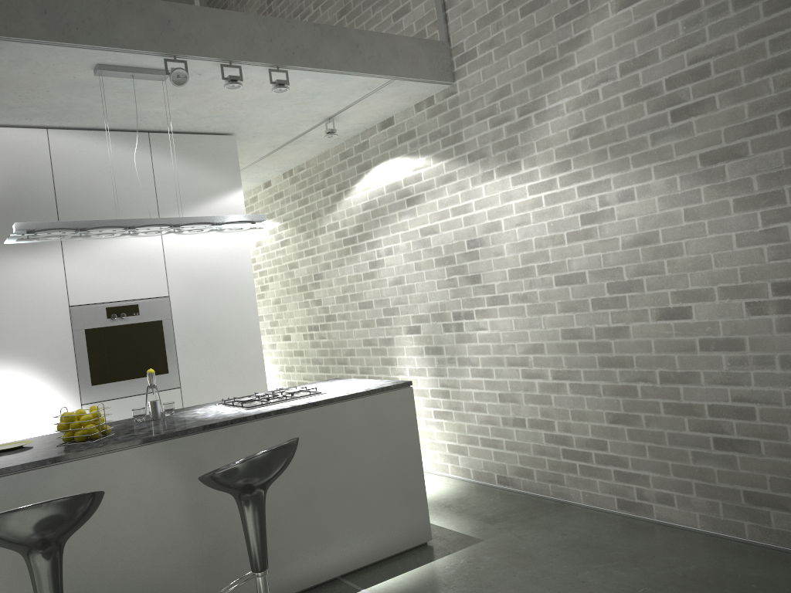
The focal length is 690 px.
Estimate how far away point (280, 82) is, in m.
4.186
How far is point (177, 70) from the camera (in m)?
3.812
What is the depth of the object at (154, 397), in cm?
383.2
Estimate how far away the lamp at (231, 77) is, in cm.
406.4
